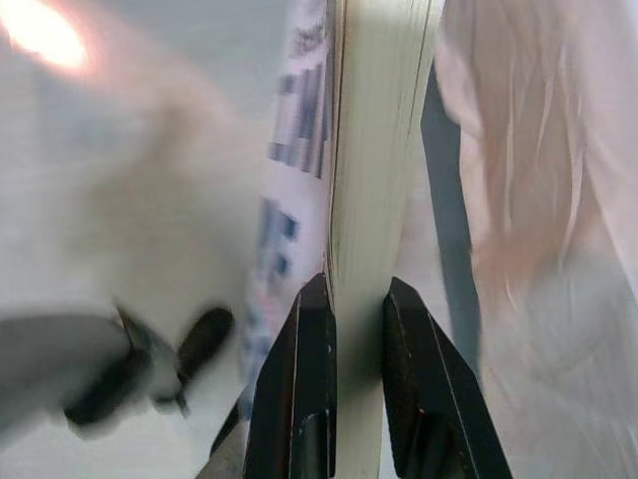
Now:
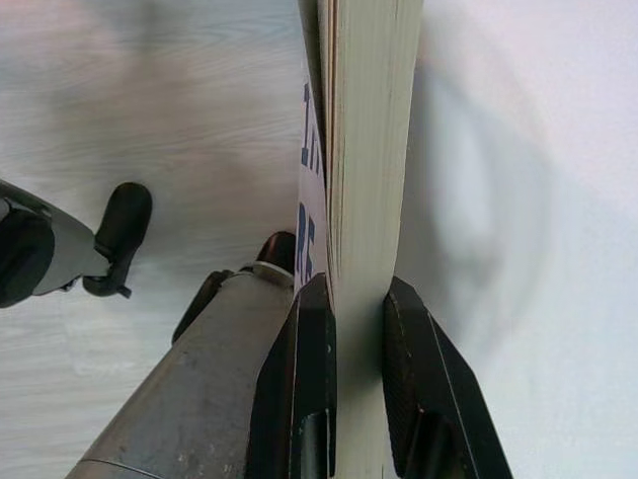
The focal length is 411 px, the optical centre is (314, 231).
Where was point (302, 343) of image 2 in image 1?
on the gripper
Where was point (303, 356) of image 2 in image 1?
on the gripper
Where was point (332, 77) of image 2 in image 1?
moved
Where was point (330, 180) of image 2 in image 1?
moved
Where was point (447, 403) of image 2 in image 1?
on the gripper
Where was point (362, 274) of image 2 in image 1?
moved
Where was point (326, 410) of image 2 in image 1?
on the gripper
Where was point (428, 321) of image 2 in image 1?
on the gripper
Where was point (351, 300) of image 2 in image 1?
moved
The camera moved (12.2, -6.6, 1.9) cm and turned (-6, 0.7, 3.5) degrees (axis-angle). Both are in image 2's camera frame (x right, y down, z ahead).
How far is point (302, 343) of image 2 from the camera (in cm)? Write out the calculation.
In image 1: it moves with the camera, so can't triangulate
Depth by eye ≈ 7.5 cm
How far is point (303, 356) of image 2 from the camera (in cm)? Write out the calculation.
In image 1: it moves with the camera, so can't triangulate
Depth by eye ≈ 7.3 cm
